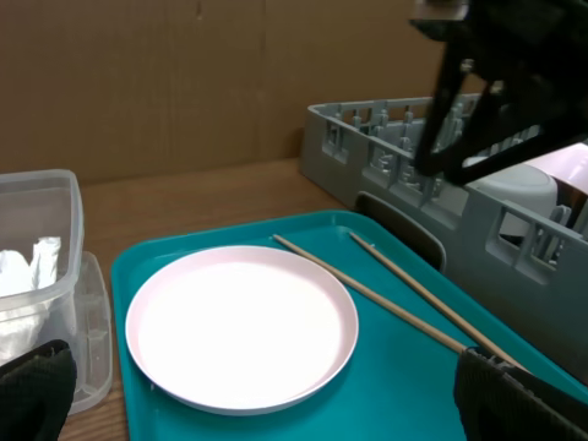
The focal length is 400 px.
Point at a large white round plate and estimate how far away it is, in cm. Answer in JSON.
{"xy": [243, 325], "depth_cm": 33.6}
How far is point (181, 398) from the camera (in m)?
0.255
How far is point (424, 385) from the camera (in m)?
0.294
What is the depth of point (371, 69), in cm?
69.3
